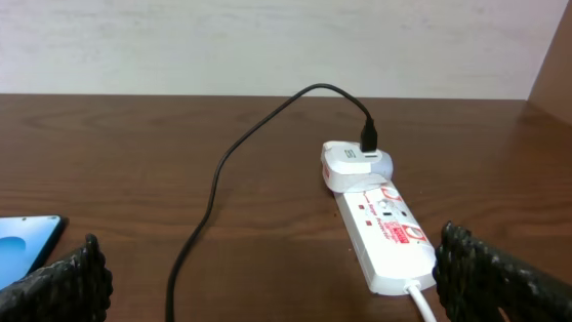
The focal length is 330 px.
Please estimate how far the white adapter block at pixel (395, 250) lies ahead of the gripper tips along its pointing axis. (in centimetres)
14.9 centimetres
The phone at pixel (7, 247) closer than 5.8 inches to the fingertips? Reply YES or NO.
NO
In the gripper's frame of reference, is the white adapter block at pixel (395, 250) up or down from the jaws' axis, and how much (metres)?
Down: 0.126 metres
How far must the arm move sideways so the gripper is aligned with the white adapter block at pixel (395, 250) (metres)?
Right: 0.111 metres
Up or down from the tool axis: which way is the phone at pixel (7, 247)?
Down
